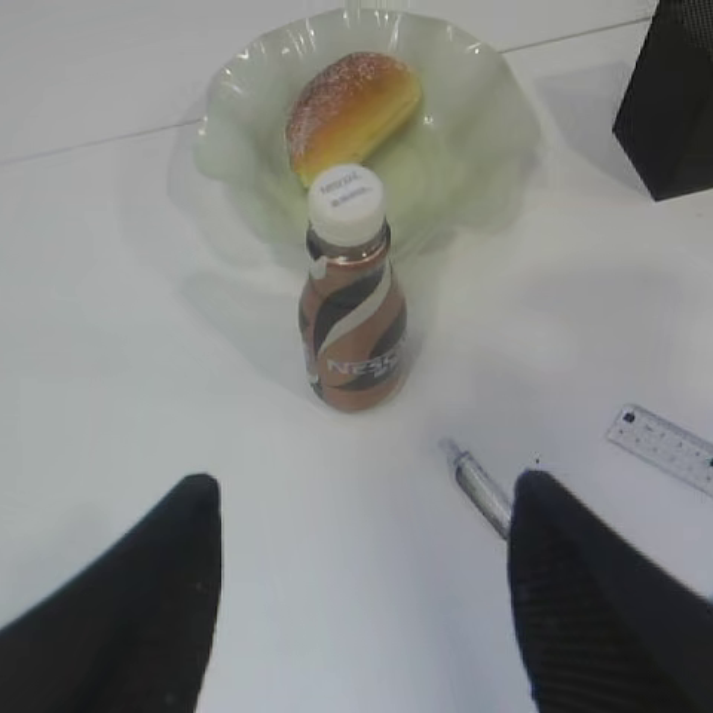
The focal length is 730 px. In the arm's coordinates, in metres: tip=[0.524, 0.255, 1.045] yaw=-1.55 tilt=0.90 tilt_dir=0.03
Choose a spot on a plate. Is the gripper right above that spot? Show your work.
Plate: pixel (450, 170)
Going straight down, the gripper lands at: (357, 684)
Error right in the image ≈ 0.064 m
Error up in the image ≈ 0.328 m
Image right, in the arm's axes = (cos(yaw), sin(yaw)) = (cos(-1.55), sin(-1.55)) = (0.021, -1.000)
Image up, in the arm's axes = (-sin(yaw), cos(yaw)) = (1.000, 0.021)
Move = error right × image right + error up × image up = 0.064 × (0.021, -1.000) + 0.328 × (1.000, 0.021) = (0.329, -0.057) m
Goal = tip + move = (0.524, 0.255) + (0.329, -0.057) = (0.853, 0.198) m
Distance to move = √(0.329² + (-0.057)²) = 0.334 m
Lined up (within 0.02 m)? 0.334 ≥ 0.02, so no
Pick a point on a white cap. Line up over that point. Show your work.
White cap: pixel (345, 193)
Going straight down, the gripper lands at: (357, 684)
Error right in the image ≈ -0.007 m
Error up in the image ≈ 0.166 m
Image right, in the arm's axes = (cos(yaw), sin(yaw)) = (cos(-1.55), sin(-1.55)) = (0.021, -1.000)
Image up, in the arm's axes = (-sin(yaw), cos(yaw)) = (1.000, 0.021)
Move = error right × image right + error up × image up = -0.007 × (0.021, -1.000) + 0.166 × (1.000, 0.021) = (0.166, 0.010) m
Goal = tip + move = (0.524, 0.255) + (0.166, 0.010) = (0.690, 0.265) m
Distance to move = √(0.166² + 0.010²) = 0.166 m
Lined up already (within 0.02 m)? 0.166 ≥ 0.02, so no
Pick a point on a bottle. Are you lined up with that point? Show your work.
Bottle: pixel (352, 311)
Going straight down, the gripper lands at: (357, 684)
Error right in the image ≈ -0.003 m
Error up in the image ≈ 0.148 m
Image right, in the arm's axes = (cos(yaw), sin(yaw)) = (cos(-1.55), sin(-1.55)) = (0.021, -1.000)
Image up, in the arm's axes = (-sin(yaw), cos(yaw)) = (1.000, 0.021)
Move = error right × image right + error up × image up = -0.003 × (0.021, -1.000) + 0.148 × (1.000, 0.021) = (0.148, 0.006) m
Goal = tip + move = (0.524, 0.255) + (0.148, 0.006) = (0.672, 0.261) m
Distance to move = √(0.148² + 0.006²) = 0.148 m
Lined up (within 0.02 m)? 0.148 ≥ 0.02, so no
